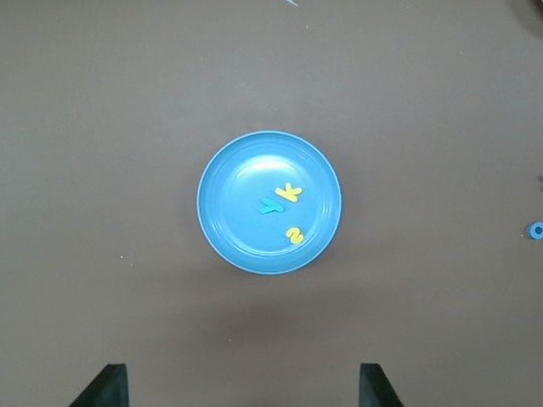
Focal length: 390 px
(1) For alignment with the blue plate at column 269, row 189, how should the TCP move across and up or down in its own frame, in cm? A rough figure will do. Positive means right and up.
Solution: 1, 8
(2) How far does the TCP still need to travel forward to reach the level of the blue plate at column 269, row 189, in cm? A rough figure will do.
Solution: 40
